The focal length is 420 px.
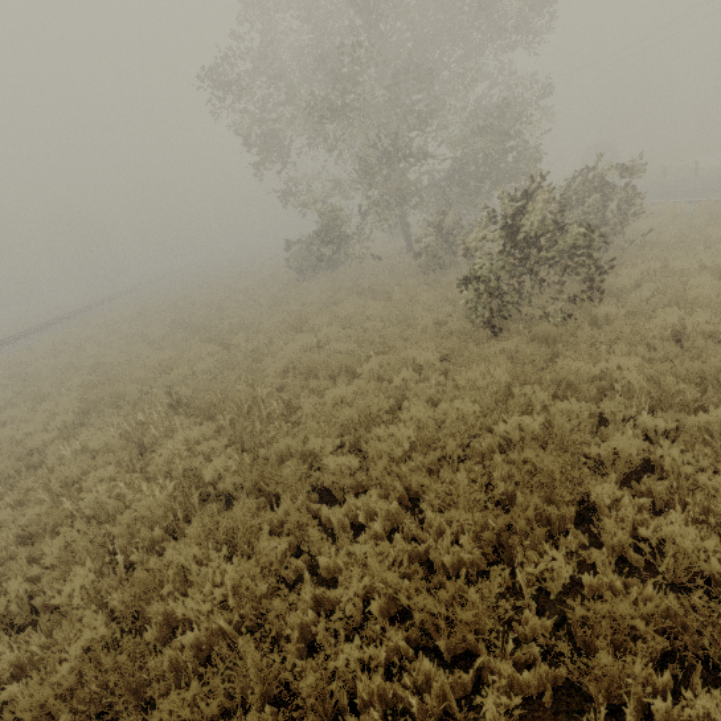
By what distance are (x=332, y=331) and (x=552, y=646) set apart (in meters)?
10.4

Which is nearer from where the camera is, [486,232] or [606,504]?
[606,504]

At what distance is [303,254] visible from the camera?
78.6ft

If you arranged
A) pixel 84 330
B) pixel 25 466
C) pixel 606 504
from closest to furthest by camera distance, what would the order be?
pixel 606 504 → pixel 25 466 → pixel 84 330

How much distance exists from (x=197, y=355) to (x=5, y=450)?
561cm

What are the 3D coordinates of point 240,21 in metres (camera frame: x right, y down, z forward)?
(-5.61, -15.69, 20.04)

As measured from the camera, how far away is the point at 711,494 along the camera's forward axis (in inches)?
169

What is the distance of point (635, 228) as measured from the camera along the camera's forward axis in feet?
51.8

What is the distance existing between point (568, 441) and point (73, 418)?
36.1 feet

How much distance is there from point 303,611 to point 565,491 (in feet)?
9.58

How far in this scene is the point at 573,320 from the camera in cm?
917

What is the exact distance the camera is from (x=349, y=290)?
1760 cm

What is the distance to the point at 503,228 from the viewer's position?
9.50 meters

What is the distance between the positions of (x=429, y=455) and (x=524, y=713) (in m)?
3.36

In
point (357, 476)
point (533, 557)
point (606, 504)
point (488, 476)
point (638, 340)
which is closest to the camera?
point (533, 557)

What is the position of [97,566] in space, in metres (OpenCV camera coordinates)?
(-3.25, 2.55, 5.12)

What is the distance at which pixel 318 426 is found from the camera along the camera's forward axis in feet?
23.1

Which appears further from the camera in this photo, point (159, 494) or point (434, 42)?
point (434, 42)

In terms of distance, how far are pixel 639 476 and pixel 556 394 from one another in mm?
2037

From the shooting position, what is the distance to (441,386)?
7.47 meters

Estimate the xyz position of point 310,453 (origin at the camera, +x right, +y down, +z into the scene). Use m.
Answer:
(-0.83, 1.53, 6.89)

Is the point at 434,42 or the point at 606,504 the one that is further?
the point at 434,42
